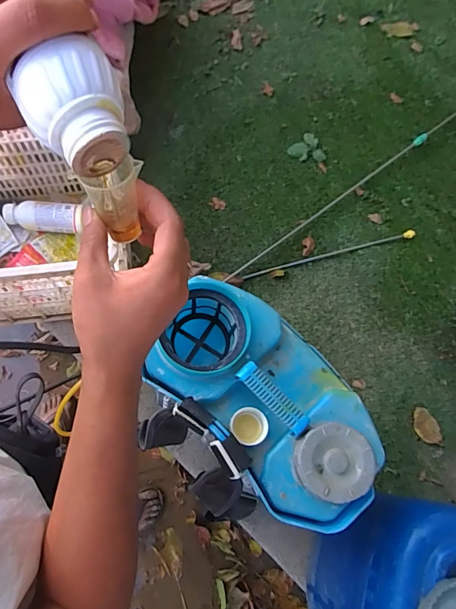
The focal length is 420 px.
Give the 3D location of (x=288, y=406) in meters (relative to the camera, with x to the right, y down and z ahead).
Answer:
(0.075, 0.135, 0.530)

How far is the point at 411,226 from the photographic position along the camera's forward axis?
125.1cm

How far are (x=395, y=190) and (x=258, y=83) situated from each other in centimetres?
52.3

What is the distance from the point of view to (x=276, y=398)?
53.8cm

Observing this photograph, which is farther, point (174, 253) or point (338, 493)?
point (338, 493)

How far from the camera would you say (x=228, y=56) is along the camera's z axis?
1.418 metres

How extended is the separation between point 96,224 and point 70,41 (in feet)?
0.359

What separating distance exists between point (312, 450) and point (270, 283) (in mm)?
685

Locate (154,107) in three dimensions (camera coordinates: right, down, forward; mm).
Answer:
(-224, -553, 1292)

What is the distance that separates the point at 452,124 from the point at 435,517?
120.9 cm

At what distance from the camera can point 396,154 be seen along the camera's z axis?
52.05 inches

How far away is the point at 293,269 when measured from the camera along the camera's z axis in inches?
46.17

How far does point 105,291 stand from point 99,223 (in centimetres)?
5.7

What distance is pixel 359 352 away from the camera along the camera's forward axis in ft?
3.632

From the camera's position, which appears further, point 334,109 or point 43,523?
point 334,109

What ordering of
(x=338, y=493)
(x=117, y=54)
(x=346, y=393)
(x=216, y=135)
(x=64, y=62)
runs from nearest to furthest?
1. (x=64, y=62)
2. (x=338, y=493)
3. (x=346, y=393)
4. (x=117, y=54)
5. (x=216, y=135)

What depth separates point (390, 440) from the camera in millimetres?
1044

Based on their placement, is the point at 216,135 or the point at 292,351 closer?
the point at 292,351

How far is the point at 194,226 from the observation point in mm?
1187

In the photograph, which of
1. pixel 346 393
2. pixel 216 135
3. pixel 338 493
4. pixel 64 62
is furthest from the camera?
pixel 216 135

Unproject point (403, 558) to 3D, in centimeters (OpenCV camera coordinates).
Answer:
(24.1, 35.5, 55.5)

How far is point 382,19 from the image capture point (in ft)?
5.106

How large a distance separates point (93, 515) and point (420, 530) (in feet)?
1.644
